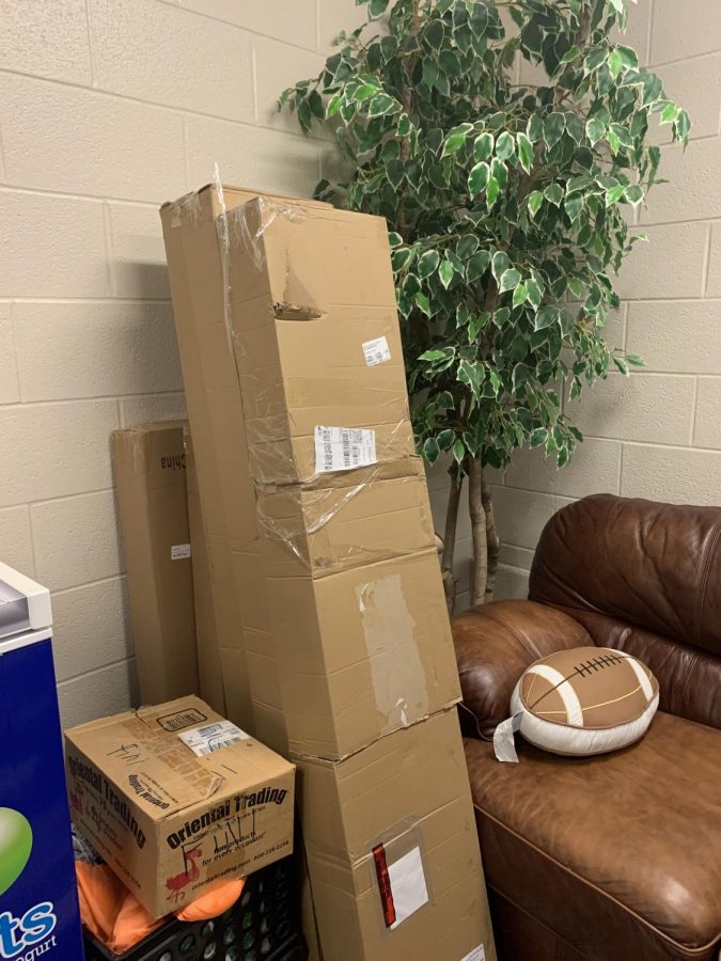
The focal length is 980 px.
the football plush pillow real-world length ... 0.3 metres
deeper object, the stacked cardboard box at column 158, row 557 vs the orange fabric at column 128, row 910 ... the stacked cardboard box
